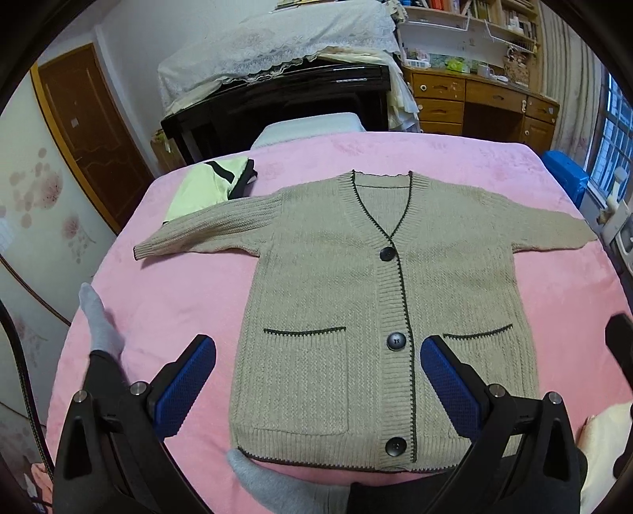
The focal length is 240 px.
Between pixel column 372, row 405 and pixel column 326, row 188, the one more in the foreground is pixel column 372, row 405.
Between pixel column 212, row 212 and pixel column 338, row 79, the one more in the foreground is pixel column 212, row 212.
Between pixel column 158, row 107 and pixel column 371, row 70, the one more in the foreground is pixel column 371, row 70.
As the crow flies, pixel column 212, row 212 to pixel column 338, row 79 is 109.4cm.
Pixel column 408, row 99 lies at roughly 107.1cm from the camera.
